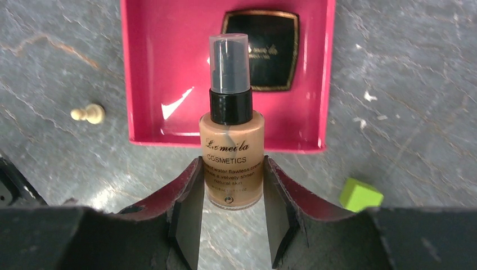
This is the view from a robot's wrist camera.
<question>Would the black compact take up more of the picture if it were relocated to the peach foundation bottle at <232, 125>'s position?
[A] yes [B] no</question>
<answer>A</answer>
<question>If something moved straight from the lens to each object at the same pace, which trip, to the black compact or the peach foundation bottle at <232, 125>, would be slower?
[A] the peach foundation bottle [B] the black compact</question>
<answer>B</answer>
<question>Looking from the bottom of the picture upward, is the peach foundation bottle at <232, 125> seen earlier than the black compact?
[A] yes [B] no</question>
<answer>A</answer>
